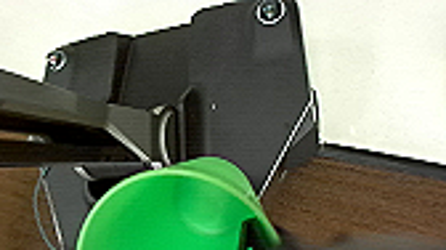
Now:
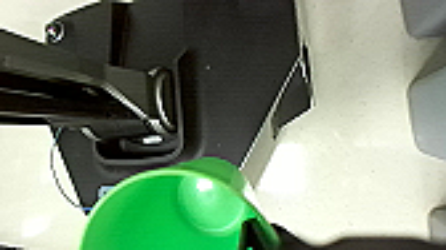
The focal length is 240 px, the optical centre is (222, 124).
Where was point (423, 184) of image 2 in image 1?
out of view
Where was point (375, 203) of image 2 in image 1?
out of view
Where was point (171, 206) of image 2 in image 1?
moved
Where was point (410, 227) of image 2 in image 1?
out of view
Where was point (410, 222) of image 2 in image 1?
out of view
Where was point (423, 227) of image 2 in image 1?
out of view
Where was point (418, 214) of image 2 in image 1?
out of view
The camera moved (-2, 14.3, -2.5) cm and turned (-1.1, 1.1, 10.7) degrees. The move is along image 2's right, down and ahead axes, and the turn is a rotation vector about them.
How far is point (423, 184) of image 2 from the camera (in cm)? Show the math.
Match in image 1: out of view, so can't triangulate
Estimated depth ~ 61.4 cm
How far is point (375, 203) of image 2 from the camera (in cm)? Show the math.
Match in image 1: out of view, so can't triangulate
Estimated depth ~ 64.3 cm
